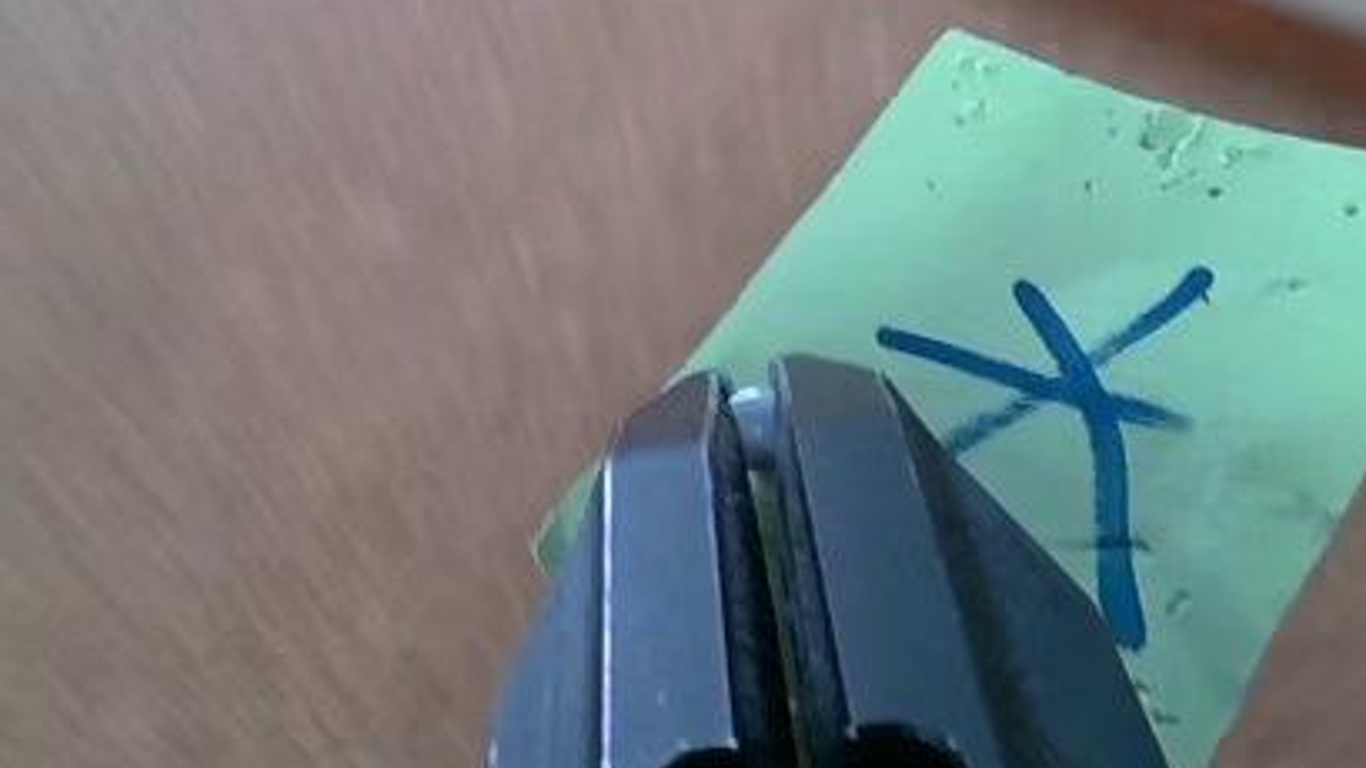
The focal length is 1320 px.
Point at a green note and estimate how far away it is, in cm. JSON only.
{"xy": [1244, 288], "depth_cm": 16.0}
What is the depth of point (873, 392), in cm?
8.6
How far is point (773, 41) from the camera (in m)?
0.215
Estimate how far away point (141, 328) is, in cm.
20.2
